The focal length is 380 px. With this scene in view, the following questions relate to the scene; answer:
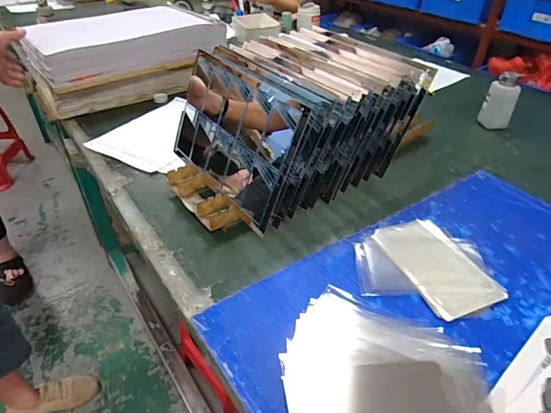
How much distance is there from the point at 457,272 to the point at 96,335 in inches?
49.58

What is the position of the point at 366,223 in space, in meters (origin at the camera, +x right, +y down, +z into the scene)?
(0.157, 0.029, 0.659)

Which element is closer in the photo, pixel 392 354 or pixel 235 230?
pixel 392 354

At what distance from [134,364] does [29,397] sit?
0.967 feet

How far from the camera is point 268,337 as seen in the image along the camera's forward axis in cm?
47.8

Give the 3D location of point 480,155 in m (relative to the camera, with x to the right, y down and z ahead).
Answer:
(0.449, -0.112, 0.836)

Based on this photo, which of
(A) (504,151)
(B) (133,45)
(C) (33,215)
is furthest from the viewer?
(C) (33,215)

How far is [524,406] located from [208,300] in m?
0.386

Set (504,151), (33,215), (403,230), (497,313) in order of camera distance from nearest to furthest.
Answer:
(497,313) → (403,230) → (504,151) → (33,215)

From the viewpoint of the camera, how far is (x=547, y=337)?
48.1 cm

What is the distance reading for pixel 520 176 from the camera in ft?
2.502

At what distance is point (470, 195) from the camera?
0.710 metres

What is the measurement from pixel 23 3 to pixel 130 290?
5.367 ft

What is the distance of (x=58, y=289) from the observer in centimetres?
151.9

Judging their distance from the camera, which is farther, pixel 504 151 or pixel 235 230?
pixel 504 151

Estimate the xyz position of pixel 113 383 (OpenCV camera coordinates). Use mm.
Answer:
(-518, 564, 1221)

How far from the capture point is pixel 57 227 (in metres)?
1.825

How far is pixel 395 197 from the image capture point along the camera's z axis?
0.708m

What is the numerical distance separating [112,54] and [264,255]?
67.0cm

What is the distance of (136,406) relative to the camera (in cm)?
117.0

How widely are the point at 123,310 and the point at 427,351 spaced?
1.261 meters

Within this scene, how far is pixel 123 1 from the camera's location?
207.3 cm

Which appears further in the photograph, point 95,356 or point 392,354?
point 95,356
